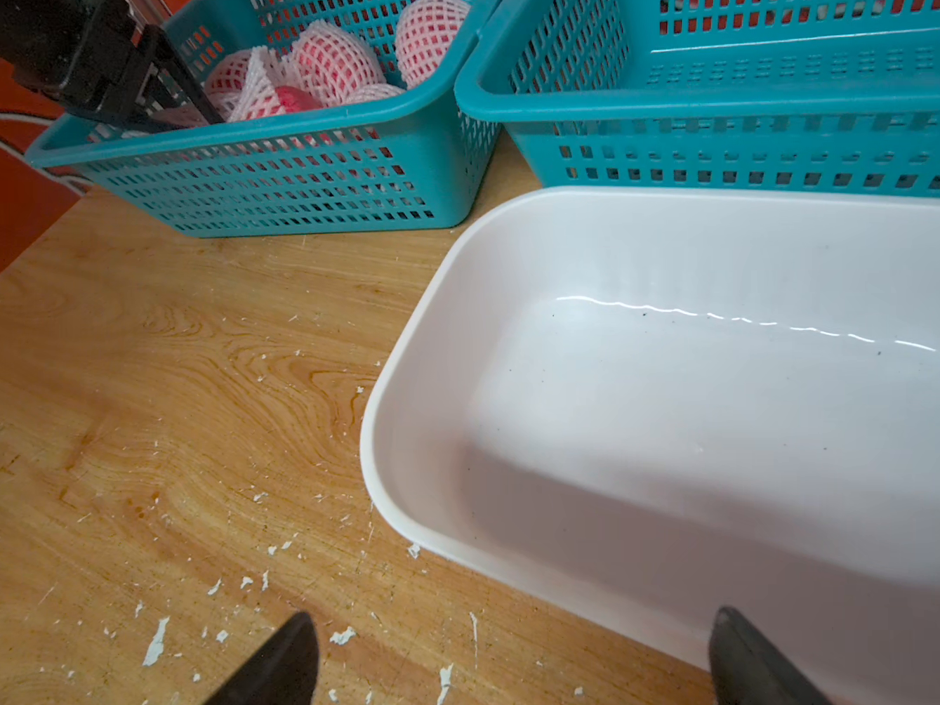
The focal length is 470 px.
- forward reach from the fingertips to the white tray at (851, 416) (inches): 4.2
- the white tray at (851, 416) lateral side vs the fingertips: right
